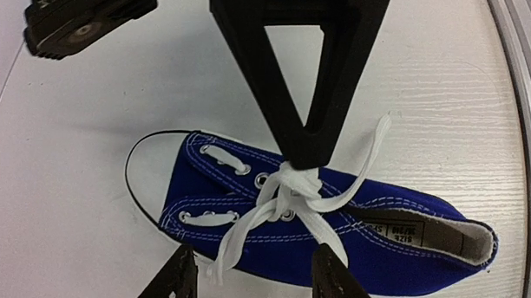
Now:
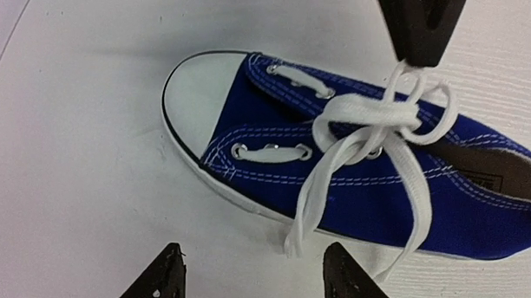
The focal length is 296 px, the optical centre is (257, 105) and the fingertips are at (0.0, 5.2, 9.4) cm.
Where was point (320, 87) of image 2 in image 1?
[239, 164]
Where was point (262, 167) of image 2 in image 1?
[204, 229]
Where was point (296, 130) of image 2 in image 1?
[225, 200]
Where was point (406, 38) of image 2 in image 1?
[285, 145]
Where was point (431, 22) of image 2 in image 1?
[315, 124]
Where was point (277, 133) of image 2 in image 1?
[211, 203]
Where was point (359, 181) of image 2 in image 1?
[281, 238]
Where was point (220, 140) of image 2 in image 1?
[170, 209]
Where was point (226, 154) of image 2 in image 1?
[176, 219]
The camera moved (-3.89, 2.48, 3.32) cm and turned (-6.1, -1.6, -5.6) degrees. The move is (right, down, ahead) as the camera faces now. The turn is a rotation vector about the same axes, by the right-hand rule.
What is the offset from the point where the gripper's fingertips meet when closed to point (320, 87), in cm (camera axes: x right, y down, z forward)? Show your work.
Match in image 1: (239, 164)
Lens distortion: small
With the camera's turn undone = (239, 164) rotated by (6.1, 1.6, 5.6) degrees = (243, 130)
Parallax in x = 243 - 320 = -77 px
Pixels from centre = 243 - 257 = -14 px
Depth = (focal length * move right - pixels from centre * move ahead) / parallax = (296 * (-3.89) - (-14) * 3.32) / (-77) = (-1151.44 - (-46.48)) / (-77) = -1104.96 / (-77) = 14.4 cm
Right of the camera = (x - centre x) * depth / focal length = (320 - 257) * 14.4 / 296 = 3.1 cm
Down from the camera = (y - centre y) * depth / focal length = (87 - 105) * 14.4 / 296 = -0.9 cm
From the fingertips = (right, down, depth) - fingertips = (3.1, -0.9, 14.4) - (0.0, 5.2, 9.4) = (3.1, -6.1, 5.0) cm
Would the fingertips close on that exact spot? no
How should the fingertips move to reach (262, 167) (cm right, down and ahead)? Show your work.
Match in image 1: (204, 229)
Lens distortion: too large to triangulate
Depth: about 15.5 cm
Right of the camera = (x - centre x) * depth / focal length = (262 - 257) * 15.5 / 296 = 0.3 cm
Down from the camera = (y - centre y) * depth / focal length = (167 - 105) * 15.5 / 296 = 3.2 cm
From the fingertips = (right, down, depth) - fingertips = (0.3, 3.2, 15.5) - (0.0, 5.2, 9.4) = (0.3, -2.0, 6.1) cm
Would the fingertips close on that exact spot? no
